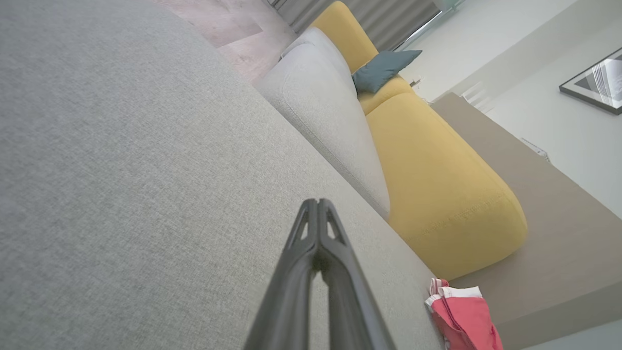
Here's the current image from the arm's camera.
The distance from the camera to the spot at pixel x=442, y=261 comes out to 82 centimeters.
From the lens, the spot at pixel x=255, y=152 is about 31 centimeters away.
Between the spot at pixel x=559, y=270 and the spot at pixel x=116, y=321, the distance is 105 centimeters.
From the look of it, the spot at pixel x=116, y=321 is 13 centimeters from the camera.
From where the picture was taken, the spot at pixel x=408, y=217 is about 84 centimeters away.
